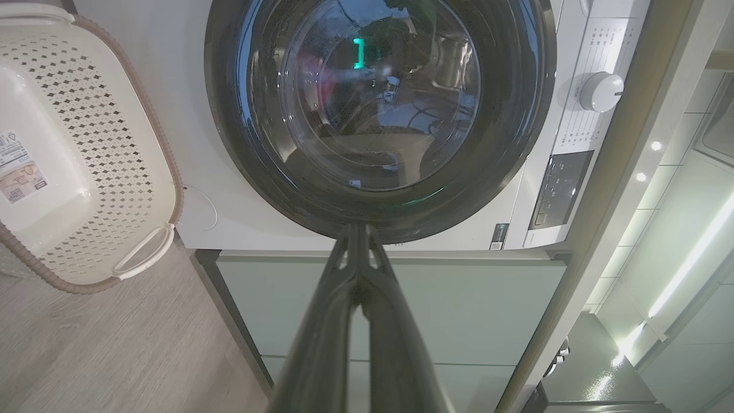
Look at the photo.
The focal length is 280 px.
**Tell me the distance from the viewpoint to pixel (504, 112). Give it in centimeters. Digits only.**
41

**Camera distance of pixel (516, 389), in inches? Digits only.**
32

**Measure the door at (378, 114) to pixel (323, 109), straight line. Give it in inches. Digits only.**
4

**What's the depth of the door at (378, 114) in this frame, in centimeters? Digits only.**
46

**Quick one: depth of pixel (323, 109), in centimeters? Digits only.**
47

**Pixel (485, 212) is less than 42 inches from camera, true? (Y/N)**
Y

